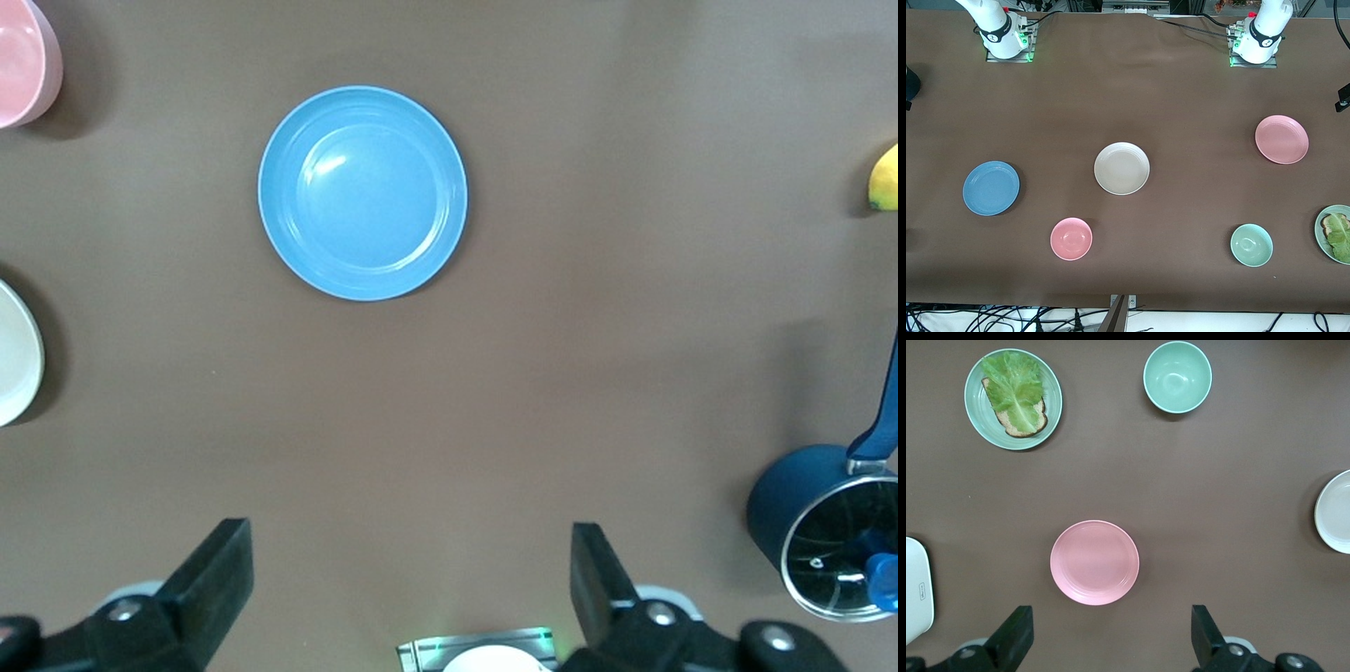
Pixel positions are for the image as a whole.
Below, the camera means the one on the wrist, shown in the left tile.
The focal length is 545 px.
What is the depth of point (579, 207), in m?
0.54
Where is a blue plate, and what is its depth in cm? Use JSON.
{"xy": [363, 194], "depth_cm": 52.8}
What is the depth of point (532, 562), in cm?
64.1
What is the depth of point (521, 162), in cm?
52.5
